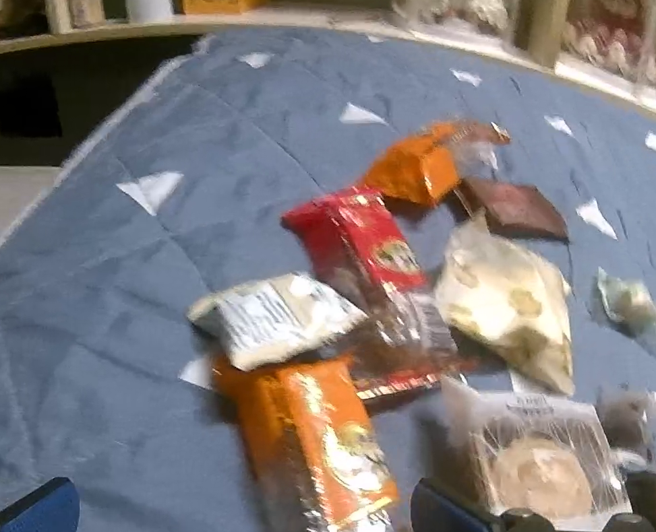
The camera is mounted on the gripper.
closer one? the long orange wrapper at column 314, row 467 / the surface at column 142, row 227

the long orange wrapper at column 314, row 467

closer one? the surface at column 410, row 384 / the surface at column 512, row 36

the surface at column 410, row 384

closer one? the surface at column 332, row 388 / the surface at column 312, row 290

the surface at column 332, row 388

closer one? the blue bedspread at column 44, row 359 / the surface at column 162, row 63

the blue bedspread at column 44, row 359

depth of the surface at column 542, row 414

18.4 cm

